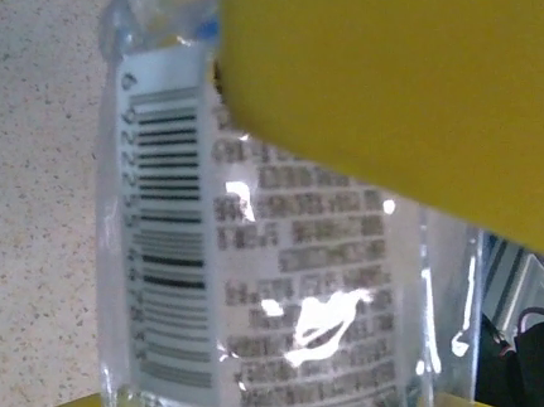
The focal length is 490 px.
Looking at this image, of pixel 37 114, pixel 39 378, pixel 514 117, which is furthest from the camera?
pixel 37 114

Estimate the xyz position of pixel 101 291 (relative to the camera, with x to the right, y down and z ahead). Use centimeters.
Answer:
(-11.4, 5.9, 32.8)

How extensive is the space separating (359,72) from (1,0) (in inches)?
17.44

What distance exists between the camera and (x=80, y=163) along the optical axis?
36.6cm

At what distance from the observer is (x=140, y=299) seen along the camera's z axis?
0.063 metres

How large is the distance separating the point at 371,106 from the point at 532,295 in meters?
0.695

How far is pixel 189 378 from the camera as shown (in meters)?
0.060

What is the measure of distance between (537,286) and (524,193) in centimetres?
71.1

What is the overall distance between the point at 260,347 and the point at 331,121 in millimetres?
33

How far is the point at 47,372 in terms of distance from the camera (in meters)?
0.290

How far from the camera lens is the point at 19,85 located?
36.7cm

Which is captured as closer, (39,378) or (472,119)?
(472,119)

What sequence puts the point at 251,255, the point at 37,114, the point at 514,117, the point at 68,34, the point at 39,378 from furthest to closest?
1. the point at 68,34
2. the point at 37,114
3. the point at 39,378
4. the point at 251,255
5. the point at 514,117

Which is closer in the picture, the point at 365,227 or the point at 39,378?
the point at 365,227

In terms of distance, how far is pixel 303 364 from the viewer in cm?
5.9

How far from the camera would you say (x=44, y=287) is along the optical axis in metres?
0.312

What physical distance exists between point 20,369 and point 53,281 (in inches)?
2.29

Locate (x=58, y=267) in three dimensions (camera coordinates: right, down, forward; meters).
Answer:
(-0.141, 0.043, 0.323)

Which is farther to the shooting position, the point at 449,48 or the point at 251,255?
the point at 251,255

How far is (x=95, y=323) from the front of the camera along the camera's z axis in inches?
12.57

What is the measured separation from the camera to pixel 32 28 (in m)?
0.396

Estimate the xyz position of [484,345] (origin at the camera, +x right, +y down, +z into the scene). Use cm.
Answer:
(22.3, 15.0, 50.4)
